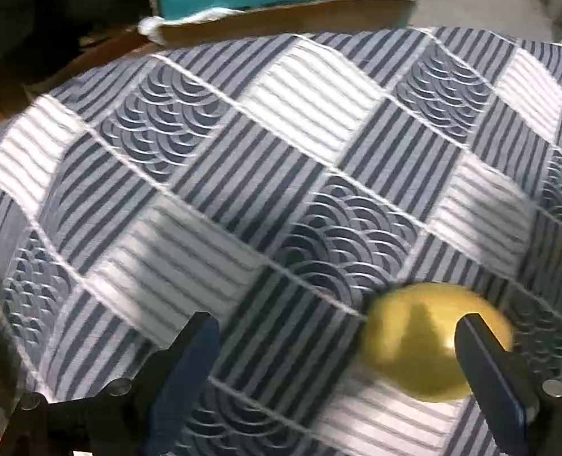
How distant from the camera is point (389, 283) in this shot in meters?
0.199

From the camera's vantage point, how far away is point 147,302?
0.585ft

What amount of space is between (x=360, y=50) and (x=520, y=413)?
0.243 metres

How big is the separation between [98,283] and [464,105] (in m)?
0.283

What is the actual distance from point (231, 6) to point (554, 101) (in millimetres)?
356

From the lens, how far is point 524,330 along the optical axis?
0.608 feet

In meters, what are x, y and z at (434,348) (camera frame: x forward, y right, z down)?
(0.138, 0.067, 0.055)

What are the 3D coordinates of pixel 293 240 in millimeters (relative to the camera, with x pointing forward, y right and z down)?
(204, 7, 7)

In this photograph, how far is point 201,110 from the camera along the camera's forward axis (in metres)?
0.218

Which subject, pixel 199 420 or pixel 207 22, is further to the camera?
pixel 207 22

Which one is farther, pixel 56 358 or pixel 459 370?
pixel 56 358

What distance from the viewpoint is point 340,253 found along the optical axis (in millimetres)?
204

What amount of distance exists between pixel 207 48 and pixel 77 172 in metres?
0.123

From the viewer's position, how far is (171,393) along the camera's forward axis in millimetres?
80

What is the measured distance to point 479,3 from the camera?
871 millimetres

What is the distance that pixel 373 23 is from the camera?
0.409 m

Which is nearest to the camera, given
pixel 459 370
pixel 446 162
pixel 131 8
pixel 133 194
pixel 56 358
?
pixel 459 370

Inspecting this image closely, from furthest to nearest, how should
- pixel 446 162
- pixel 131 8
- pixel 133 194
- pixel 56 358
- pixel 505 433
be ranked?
pixel 131 8, pixel 446 162, pixel 133 194, pixel 56 358, pixel 505 433

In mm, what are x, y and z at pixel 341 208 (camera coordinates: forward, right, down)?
(213, 37, -12)

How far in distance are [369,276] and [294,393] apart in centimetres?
8.1

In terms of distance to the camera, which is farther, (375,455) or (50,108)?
(50,108)

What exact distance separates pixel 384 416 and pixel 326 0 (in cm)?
42.1

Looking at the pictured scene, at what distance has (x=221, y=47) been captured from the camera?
222 millimetres
